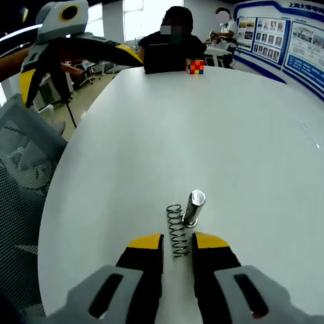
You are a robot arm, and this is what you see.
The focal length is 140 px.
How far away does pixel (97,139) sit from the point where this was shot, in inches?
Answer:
8.9
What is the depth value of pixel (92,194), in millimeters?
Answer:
160
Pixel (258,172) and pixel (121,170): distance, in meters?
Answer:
0.183
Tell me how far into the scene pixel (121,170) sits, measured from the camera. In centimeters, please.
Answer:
17.9
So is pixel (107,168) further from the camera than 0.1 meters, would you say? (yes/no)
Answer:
Yes.
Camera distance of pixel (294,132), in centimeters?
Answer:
21.9
